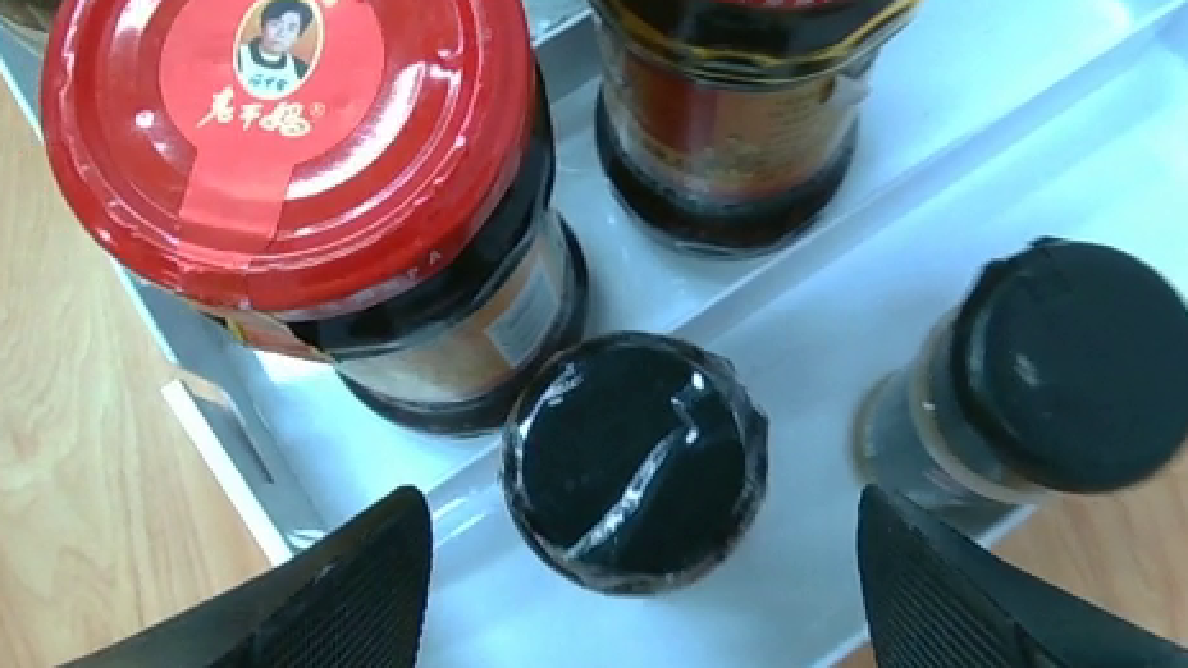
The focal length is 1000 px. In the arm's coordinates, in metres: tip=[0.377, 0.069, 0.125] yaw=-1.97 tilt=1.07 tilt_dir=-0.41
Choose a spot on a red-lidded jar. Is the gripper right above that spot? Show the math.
Red-lidded jar: pixel (295, 108)
Where the gripper would land: (644, 522)
Error right in the picture ≈ -0.046 m
Error up in the picture ≈ 0.051 m
Picture right, in the arm's axes = (cos(yaw), sin(yaw)) = (cos(-1.97), sin(-1.97)) = (-0.389, -0.921)
Picture up, in the arm's axes = (-sin(yaw), cos(yaw)) = (0.921, -0.389)
Move = error right × picture right + error up × picture up = -0.046 × (-0.389, -0.921) + 0.051 × (0.921, -0.389) = (0.065, 0.023) m
Goal = tip + move = (0.377, 0.069) + (0.065, 0.023) = (0.442, 0.092) m
Distance to move = √(0.065² + 0.023²) = 0.069 m
Lined up (within 0.02 m)? 0.069 ≥ 0.02, so no
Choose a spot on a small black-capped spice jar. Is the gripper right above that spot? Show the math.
Small black-capped spice jar: pixel (638, 436)
Where the gripper would land: (644, 522)
Error right in the picture ≈ -0.001 m
Error up in the picture ≈ 0.014 m
Picture right, in the arm's axes = (cos(yaw), sin(yaw)) = (cos(-1.97), sin(-1.97)) = (-0.389, -0.921)
Picture up, in the arm's axes = (-sin(yaw), cos(yaw)) = (0.921, -0.389)
Move = error right × picture right + error up × picture up = -0.001 × (-0.389, -0.921) + 0.014 × (0.921, -0.389) = (0.013, -0.005) m
Goal = tip + move = (0.377, 0.069) + (0.013, -0.005) = (0.390, 0.064) m
Distance to move = √(0.013² + (-0.005)²) = 0.014 m
Lined up (within 0.02 m)? 0.014 < 0.02, so yes
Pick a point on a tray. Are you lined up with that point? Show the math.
Tray: pixel (1109, 78)
Where the gripper would land: (644, 522)
Error right in the picture ≈ 0.127 m
Error up in the picture ≈ 0.128 m
Picture right, in the arm's axes = (cos(yaw), sin(yaw)) = (cos(-1.97), sin(-1.97)) = (-0.389, -0.921)
Picture up, in the arm's axes = (-sin(yaw), cos(yaw)) = (0.921, -0.389)
Move = error right × picture right + error up × picture up = 0.127 × (-0.389, -0.921) + 0.128 × (0.921, -0.389) = (0.068, -0.167) m
Goal = tip + move = (0.377, 0.069) + (0.068, -0.167) = (0.445, -0.098) m
Distance to move = √(0.068² + (-0.167)²) = 0.180 m
Lined up (within 0.02 m)? 0.180 ≥ 0.02, so no
